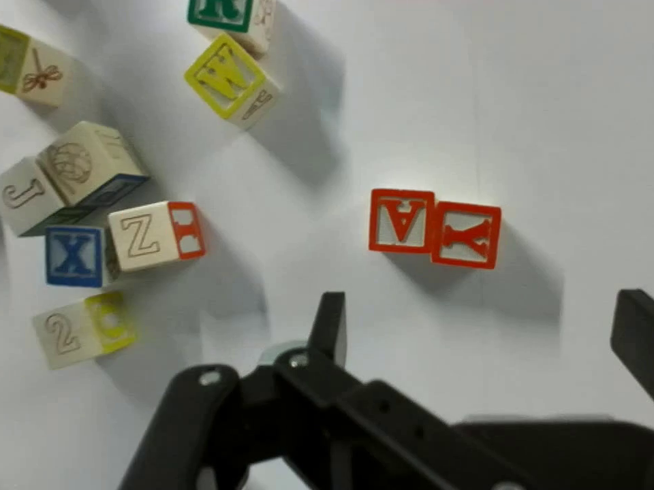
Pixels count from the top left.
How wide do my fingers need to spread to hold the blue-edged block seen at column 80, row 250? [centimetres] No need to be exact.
That'd be about 3 centimetres.
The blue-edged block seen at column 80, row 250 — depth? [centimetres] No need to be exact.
24 centimetres, roughly.
